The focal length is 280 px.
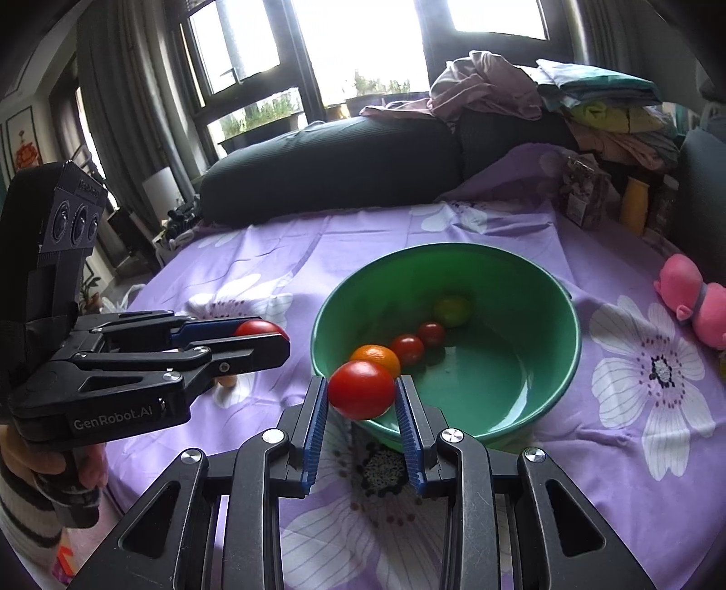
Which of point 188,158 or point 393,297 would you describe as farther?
point 188,158

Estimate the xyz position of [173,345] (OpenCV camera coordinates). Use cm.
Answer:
(-10.6, 1.9, 13.1)

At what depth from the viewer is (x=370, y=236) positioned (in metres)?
0.470

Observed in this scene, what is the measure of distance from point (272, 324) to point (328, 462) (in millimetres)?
100

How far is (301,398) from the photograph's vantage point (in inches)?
8.60

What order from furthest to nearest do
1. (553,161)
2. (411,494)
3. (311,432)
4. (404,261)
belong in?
1. (553,161)
2. (404,261)
3. (411,494)
4. (311,432)

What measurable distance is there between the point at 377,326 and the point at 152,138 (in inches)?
59.05

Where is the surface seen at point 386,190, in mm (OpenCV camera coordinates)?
(55, -266, 573)

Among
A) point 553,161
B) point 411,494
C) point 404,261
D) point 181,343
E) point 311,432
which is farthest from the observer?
point 553,161

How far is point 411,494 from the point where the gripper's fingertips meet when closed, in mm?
99

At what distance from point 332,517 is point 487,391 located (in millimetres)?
159

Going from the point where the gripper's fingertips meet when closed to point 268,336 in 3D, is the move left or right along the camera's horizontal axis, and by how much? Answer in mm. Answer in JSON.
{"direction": "left", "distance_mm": 47}

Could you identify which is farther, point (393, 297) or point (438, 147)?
point (438, 147)

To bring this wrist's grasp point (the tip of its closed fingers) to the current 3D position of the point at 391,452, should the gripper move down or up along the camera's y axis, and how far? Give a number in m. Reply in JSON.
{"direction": "down", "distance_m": 0.070}

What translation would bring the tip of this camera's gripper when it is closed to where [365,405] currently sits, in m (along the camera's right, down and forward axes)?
(0.000, 0.001, -0.022)

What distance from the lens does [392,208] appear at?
55.3cm

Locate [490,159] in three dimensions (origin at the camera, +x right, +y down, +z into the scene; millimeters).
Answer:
(268, -317, 475)

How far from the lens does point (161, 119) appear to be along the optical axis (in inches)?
33.33

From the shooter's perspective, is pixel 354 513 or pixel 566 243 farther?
pixel 566 243

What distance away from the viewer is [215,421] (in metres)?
0.250

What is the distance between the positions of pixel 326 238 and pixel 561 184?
1.579 feet

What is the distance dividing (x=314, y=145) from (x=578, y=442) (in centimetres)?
71.4

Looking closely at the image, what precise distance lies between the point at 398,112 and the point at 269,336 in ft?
2.038

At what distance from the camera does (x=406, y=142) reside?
0.522m

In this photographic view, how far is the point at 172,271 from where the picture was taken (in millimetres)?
581

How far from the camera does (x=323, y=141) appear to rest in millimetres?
571

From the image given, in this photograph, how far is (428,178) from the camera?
0.544 meters
